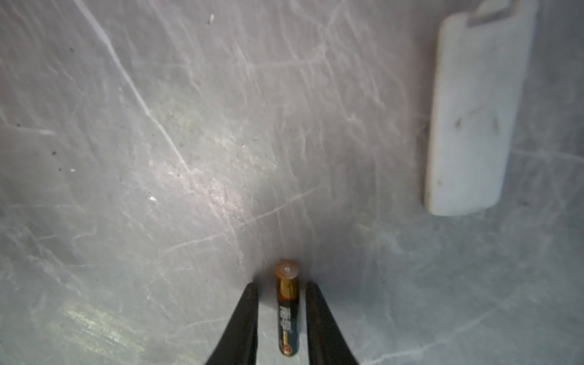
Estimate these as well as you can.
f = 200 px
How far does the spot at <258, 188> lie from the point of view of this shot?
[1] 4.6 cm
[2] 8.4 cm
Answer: 2
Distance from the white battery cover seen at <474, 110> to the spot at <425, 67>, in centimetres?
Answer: 2.0 cm
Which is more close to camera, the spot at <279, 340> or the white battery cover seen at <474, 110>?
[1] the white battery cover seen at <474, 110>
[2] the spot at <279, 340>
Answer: 1
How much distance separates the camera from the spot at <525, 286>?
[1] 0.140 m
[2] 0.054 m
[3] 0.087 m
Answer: 3
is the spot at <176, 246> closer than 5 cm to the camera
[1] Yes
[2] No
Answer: 2
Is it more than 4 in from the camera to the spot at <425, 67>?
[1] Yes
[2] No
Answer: 2
